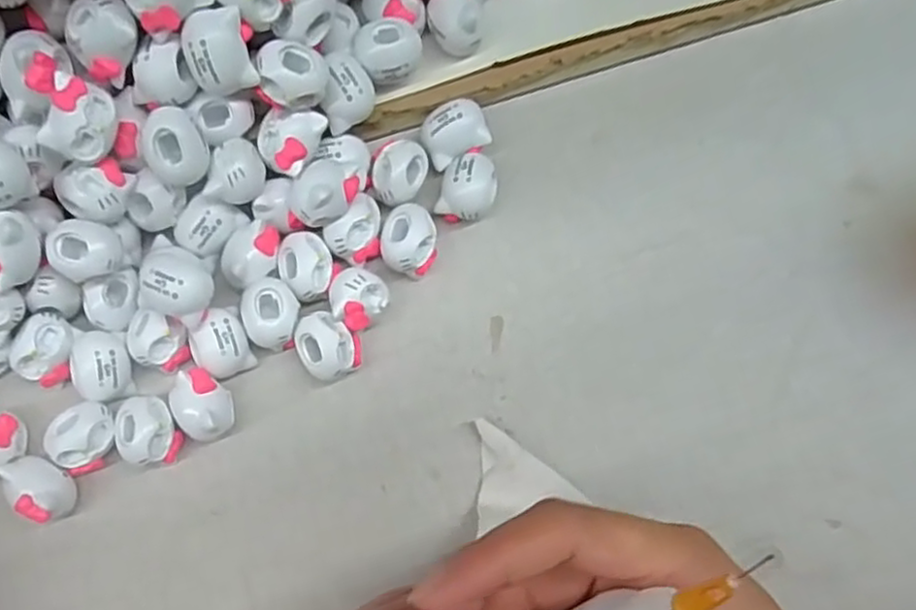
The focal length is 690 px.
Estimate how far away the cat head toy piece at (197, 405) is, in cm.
25.3
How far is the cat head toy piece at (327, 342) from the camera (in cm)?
25.9
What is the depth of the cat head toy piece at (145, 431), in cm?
25.2
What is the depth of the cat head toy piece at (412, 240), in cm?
26.8
